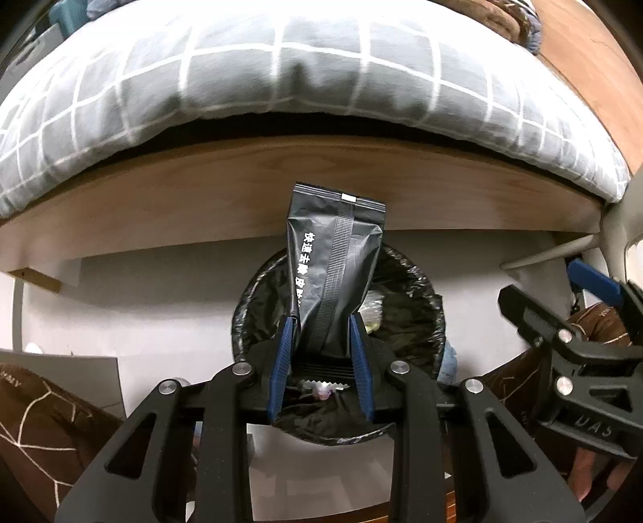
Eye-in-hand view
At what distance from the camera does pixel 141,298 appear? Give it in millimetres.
505

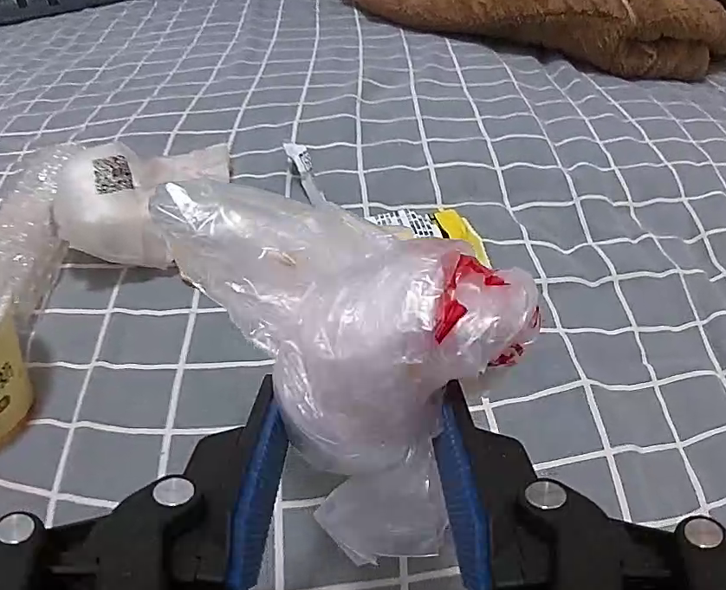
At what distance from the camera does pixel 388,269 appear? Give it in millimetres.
100

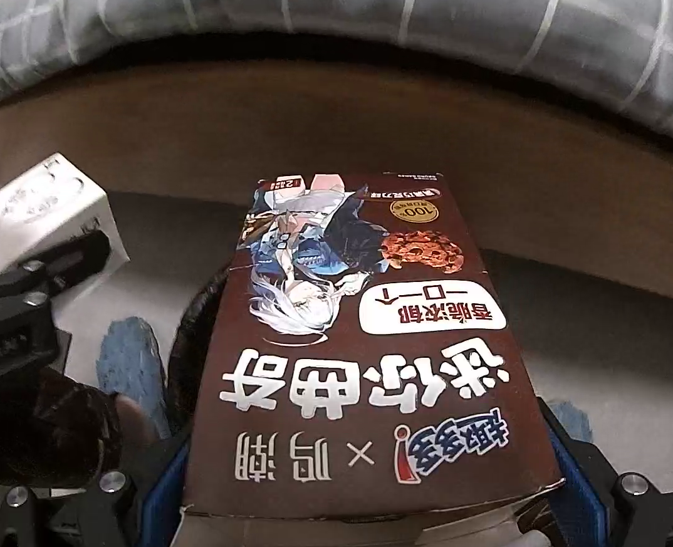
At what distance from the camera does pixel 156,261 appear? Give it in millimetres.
637

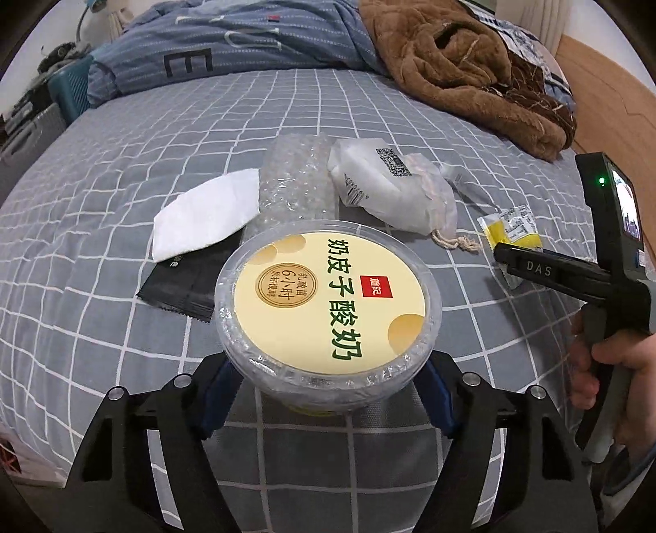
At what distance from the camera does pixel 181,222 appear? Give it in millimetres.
171

